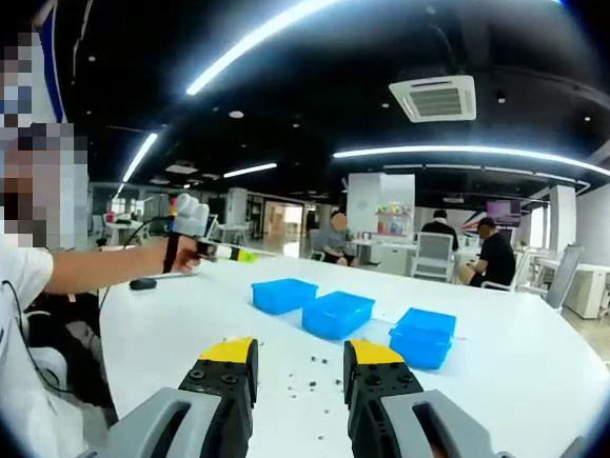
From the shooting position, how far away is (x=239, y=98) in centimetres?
264.4

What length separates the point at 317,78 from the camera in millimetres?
2177

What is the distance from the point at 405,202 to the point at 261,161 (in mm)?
3234

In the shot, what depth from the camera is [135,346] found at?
10.81 inches

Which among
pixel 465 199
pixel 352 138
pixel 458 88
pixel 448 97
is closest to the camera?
pixel 458 88

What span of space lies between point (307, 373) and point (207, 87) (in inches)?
126.56

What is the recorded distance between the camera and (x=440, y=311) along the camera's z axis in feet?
1.863

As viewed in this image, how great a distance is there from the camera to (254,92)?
2.501 m

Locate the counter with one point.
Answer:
(548, 371)

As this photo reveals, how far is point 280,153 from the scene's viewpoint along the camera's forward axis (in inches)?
180.12

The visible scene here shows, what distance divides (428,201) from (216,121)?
194.06 inches

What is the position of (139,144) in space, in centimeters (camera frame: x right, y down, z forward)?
(-363.7, -191.8, 366.4)

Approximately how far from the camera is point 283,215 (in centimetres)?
481.8

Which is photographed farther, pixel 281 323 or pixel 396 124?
pixel 396 124

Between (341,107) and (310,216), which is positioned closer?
(341,107)

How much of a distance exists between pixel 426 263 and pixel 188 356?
2639 millimetres

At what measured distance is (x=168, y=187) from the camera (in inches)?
203.32

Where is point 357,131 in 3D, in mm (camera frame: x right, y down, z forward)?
(873, -1622, 3357)
